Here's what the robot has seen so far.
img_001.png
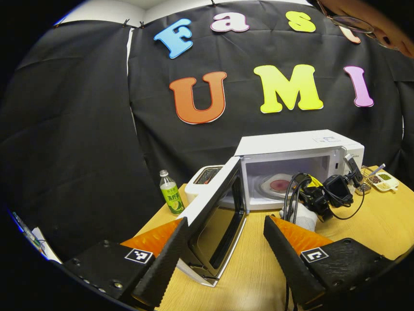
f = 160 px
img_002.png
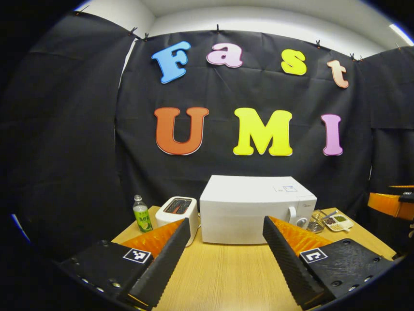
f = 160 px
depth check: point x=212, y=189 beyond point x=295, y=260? Yes.
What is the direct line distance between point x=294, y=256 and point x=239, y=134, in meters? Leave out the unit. 0.771
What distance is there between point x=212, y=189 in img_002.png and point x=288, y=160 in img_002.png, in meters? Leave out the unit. 0.514
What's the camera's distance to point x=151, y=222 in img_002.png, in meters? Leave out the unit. 0.623
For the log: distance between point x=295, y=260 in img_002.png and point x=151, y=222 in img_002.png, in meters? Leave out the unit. 0.703
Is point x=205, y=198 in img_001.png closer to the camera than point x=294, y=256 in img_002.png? No.
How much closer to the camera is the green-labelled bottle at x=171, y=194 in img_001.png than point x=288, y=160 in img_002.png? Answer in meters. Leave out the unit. 0.270
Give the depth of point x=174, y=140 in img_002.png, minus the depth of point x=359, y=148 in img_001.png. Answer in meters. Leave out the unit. 0.542
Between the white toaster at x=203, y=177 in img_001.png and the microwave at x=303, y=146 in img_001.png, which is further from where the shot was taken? white toaster
